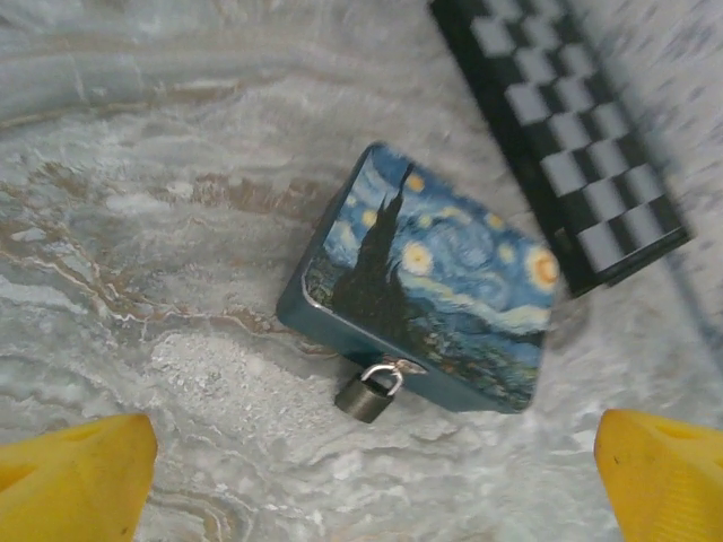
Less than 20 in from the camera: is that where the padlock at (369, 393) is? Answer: yep
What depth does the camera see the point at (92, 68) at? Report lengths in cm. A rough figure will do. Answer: 31 cm, roughly.
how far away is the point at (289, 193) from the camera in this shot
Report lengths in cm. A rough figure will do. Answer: About 35 cm.
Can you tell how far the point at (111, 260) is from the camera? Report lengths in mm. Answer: The camera is 281 mm from the point at (111, 260).
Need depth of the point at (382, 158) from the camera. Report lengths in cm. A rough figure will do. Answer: The point at (382, 158) sits about 30 cm away.
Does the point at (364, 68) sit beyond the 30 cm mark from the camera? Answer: yep
